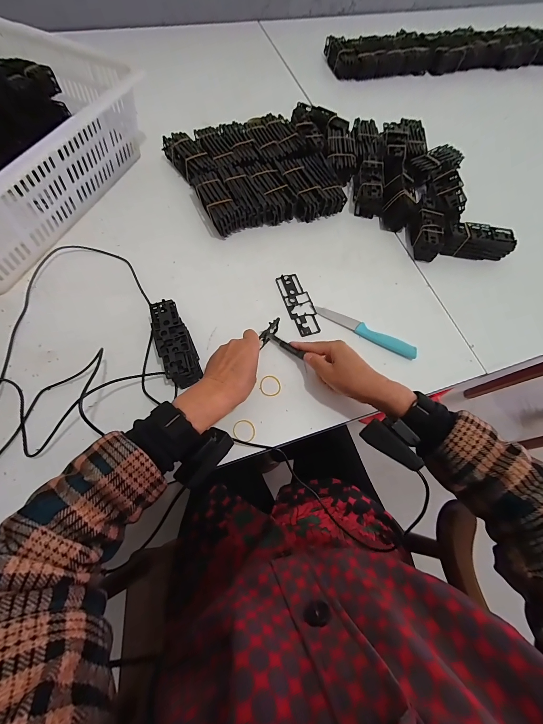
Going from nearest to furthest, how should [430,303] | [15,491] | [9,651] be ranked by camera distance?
1. [9,651]
2. [15,491]
3. [430,303]

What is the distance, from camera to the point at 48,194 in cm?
45.7

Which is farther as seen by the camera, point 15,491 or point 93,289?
point 93,289

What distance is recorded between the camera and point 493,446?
0.978ft

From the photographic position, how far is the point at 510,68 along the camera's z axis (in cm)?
88.6

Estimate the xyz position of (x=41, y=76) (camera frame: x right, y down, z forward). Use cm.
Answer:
(-43.8, -54.3, 55.2)

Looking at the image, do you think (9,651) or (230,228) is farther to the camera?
(230,228)

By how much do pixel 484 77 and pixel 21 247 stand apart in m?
1.322

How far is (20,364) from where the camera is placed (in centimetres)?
42.1

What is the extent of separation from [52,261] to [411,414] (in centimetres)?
60.6

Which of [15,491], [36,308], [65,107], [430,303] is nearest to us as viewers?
[15,491]

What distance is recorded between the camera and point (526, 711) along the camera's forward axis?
0.161m

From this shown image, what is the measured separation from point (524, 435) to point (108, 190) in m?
1.745

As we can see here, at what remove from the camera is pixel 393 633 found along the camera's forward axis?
0.656 feet

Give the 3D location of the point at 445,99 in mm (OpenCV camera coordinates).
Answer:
(544, -817, 906)

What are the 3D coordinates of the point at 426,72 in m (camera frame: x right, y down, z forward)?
(0.448, -0.839, 0.842)

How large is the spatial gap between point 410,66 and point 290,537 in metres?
1.212

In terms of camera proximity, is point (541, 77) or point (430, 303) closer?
point (430, 303)

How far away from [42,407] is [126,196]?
0.429 metres

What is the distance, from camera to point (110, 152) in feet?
1.764

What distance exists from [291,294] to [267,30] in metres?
0.978

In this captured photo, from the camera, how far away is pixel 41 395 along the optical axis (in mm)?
409

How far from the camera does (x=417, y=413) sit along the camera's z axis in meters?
0.331
